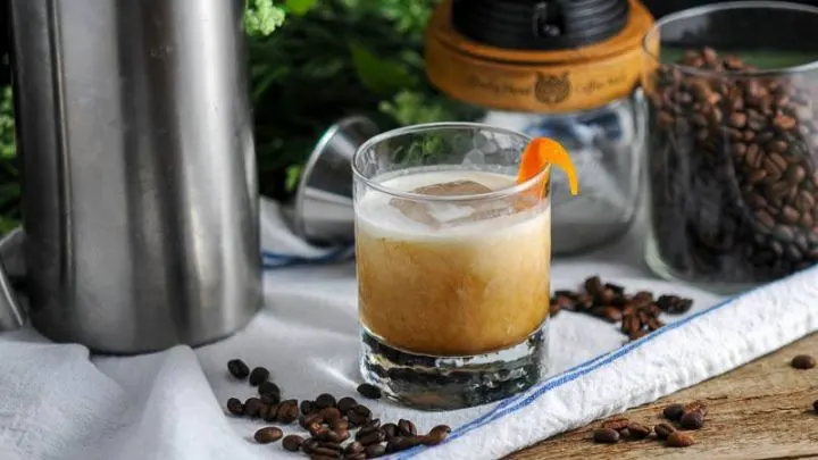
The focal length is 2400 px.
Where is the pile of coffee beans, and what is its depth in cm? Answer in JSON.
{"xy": [325, 420], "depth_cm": 93.1}
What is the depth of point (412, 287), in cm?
92.3
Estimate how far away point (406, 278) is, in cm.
92.2
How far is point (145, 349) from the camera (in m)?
0.988
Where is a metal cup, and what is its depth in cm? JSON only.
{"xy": [331, 184], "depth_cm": 107.5}
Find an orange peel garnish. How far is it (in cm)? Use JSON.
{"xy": [543, 159], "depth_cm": 92.6}
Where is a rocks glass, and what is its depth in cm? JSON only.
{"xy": [450, 264], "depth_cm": 91.4}
